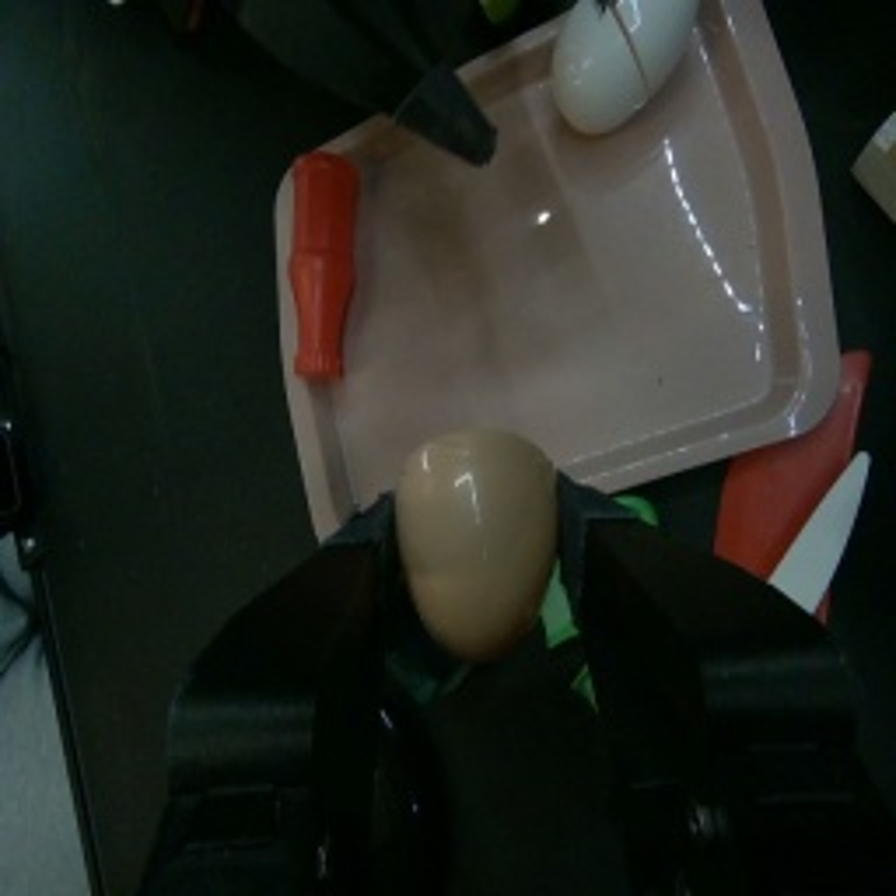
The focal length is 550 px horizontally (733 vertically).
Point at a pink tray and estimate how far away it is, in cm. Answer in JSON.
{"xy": [701, 316], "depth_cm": 20.9}
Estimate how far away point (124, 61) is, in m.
0.313
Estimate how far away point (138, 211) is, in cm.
29.9
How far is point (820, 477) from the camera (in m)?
0.194
